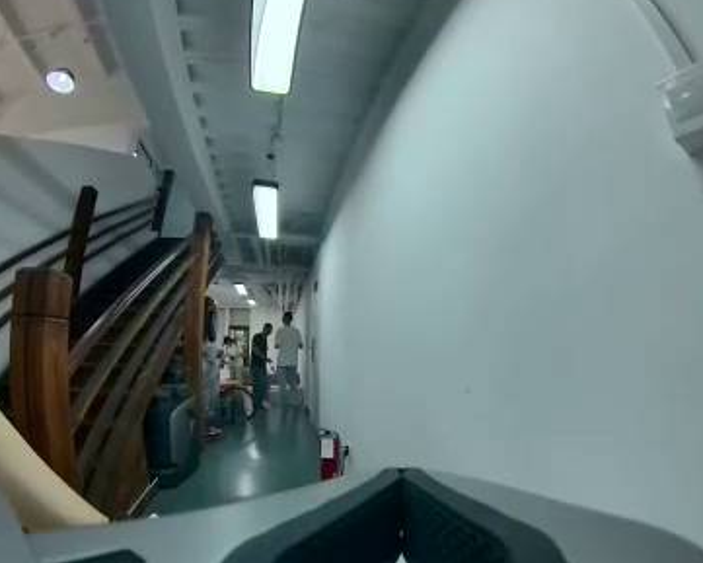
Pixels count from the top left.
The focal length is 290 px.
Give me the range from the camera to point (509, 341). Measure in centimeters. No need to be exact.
48 centimeters
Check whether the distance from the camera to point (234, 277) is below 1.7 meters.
No
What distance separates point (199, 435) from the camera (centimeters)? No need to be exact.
221 centimeters
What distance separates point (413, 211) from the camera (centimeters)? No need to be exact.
97 centimeters
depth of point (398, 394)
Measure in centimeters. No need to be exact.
97 centimeters
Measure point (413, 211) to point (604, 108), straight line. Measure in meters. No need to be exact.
0.68 meters
